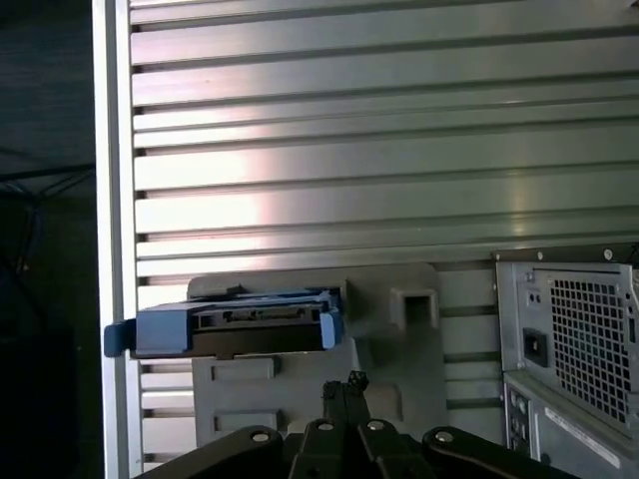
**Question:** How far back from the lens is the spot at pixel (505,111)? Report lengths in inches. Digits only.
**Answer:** 13.6

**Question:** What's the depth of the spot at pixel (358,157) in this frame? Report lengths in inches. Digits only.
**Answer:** 13.9

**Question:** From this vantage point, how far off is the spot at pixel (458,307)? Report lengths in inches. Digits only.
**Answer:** 13.5

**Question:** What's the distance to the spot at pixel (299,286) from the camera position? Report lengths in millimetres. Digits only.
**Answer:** 342

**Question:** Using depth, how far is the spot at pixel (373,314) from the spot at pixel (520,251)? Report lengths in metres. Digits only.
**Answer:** 0.127

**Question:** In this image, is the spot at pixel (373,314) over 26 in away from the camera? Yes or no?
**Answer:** no

